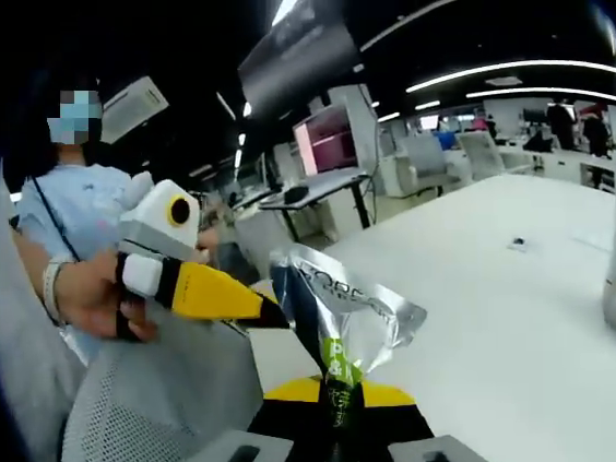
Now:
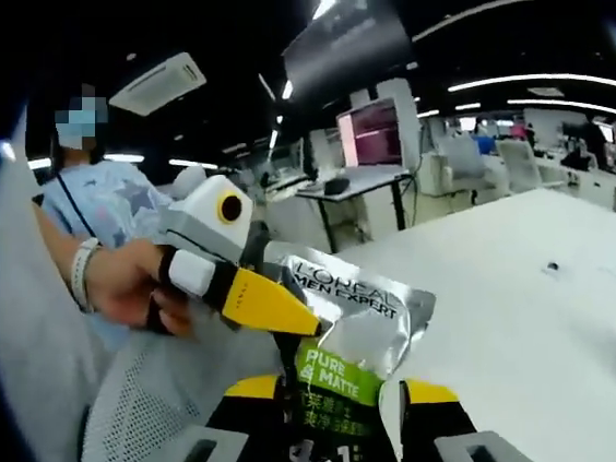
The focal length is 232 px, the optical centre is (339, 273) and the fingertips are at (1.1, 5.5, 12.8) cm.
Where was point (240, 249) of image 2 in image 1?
[192, 249]
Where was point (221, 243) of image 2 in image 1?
[172, 245]
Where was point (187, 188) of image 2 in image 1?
[137, 195]
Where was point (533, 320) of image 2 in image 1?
[506, 295]
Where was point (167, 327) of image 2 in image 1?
[137, 335]
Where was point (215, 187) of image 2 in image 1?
[164, 192]
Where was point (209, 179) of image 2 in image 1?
[158, 185]
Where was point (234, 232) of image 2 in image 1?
[184, 234]
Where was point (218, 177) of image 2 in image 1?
[168, 182]
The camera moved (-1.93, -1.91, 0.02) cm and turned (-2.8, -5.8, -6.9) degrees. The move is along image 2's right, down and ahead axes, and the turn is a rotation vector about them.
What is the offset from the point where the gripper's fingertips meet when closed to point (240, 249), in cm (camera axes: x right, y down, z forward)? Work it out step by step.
Same point in image 1: (192, 249)
Lens distortion: too large to triangulate
Depth by eye ≈ 18.4 cm
Right of the camera ≈ -8.4 cm
Down from the camera ≈ -2.0 cm
From the fingertips = (right, down, depth) - fingertips = (-8.4, -2.0, 18.4) - (1.1, 5.5, 12.8) = (-9.5, -7.5, 5.6) cm
Between the fingers? no
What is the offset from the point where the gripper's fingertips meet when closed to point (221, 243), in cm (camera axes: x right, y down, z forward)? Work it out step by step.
Same point in image 1: (172, 245)
Lens distortion: too large to triangulate
Depth by eye ≈ 16.8 cm
Right of the camera ≈ -9.5 cm
Down from the camera ≈ -2.5 cm
From the fingertips = (right, down, depth) - fingertips = (-9.5, -2.5, 16.8) - (1.1, 5.5, 12.8) = (-10.6, -8.0, 4.0) cm
Between the fingers? no
